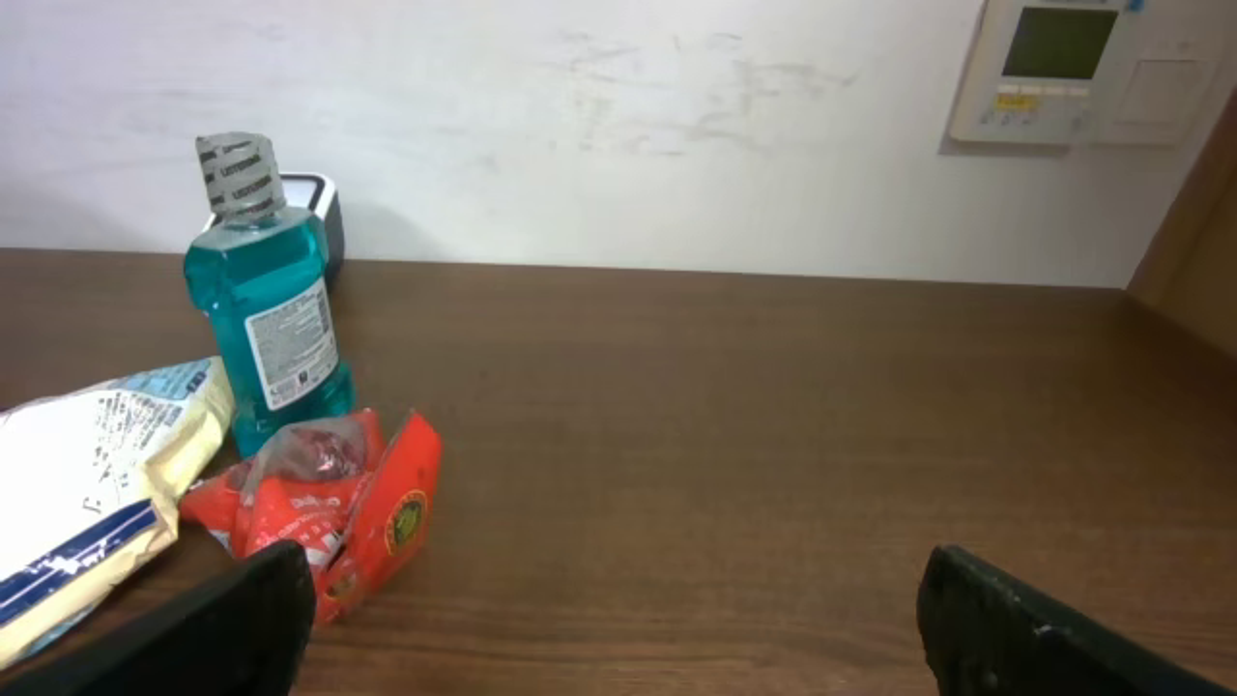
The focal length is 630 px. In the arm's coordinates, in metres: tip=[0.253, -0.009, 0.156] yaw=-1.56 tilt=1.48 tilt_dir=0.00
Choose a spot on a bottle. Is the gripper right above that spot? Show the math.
Bottle: pixel (265, 290)
Going straight down, the gripper lands: below the picture
Gap right in the picture ≈ -0.169 m
Gap up in the picture ≈ 0.214 m
Picture right, in the arm's axes = (cos(yaw), sin(yaw)) = (cos(-1.56), sin(-1.56)) = (0.011, -1.000)
Picture up, in the arm's axes = (-sin(yaw), cos(yaw)) = (1.000, 0.011)
Move = gap right × picture right + gap up × picture up = -0.169 × (0.011, -1.000) + 0.214 × (1.000, 0.011) = (0.212, 0.171) m
Goal = tip + move = (0.253, -0.009) + (0.212, 0.171) = (0.465, 0.162) m
Length of the move = √(0.212² + 0.171²) = 0.272 m
Lined up (within 0.02 m)? 0.272 ≥ 0.02, so no
